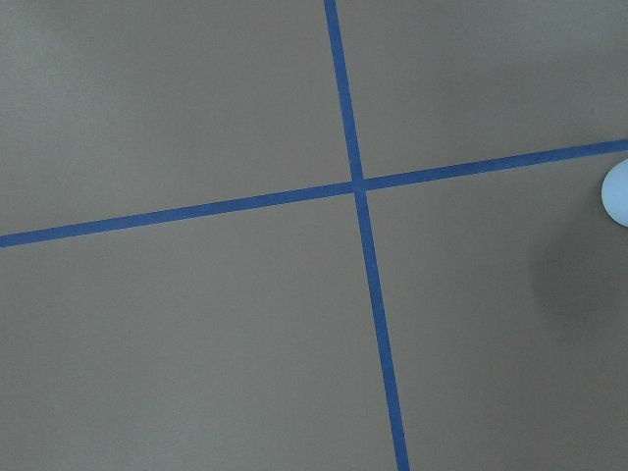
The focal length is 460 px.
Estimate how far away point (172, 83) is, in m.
0.396
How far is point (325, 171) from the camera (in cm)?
38.9
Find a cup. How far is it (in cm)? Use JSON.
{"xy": [618, 192], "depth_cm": 36.0}
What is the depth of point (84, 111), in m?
0.397
